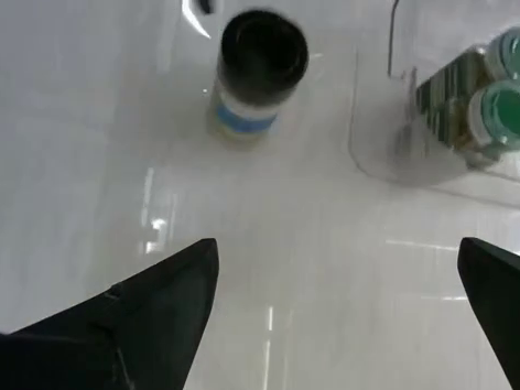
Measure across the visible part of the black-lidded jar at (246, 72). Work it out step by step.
Actual span ≈ 4.0 cm
Edges: (218, 69), (299, 80)
Span in pixels = √((299 − 218)² + (80 − 69)²) = 82 px
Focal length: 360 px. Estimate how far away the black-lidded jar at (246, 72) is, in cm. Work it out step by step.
Distance from the camera = focal length × actual span ÷ span in pixels = 360 × 4.0 ÷ 82 = 17.6 cm
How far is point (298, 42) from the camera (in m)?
0.177
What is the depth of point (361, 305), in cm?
28.5
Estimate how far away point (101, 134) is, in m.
0.242
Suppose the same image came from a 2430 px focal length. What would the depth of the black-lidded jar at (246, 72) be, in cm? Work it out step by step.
Distance from the camera = focal length × actual span ÷ span in pixels = 2430 × 4.0 ÷ 82 = 118.5 cm
